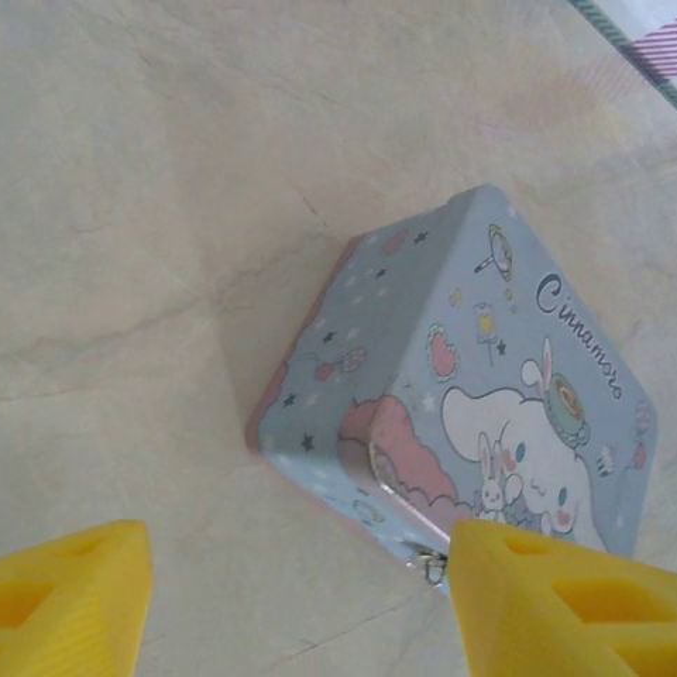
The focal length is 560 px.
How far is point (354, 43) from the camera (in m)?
0.29
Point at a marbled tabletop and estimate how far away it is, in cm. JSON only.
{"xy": [64, 210], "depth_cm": 19.1}
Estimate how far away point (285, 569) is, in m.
0.23
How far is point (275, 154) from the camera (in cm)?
24.9
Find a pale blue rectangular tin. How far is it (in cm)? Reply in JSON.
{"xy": [487, 353], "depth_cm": 20.1}
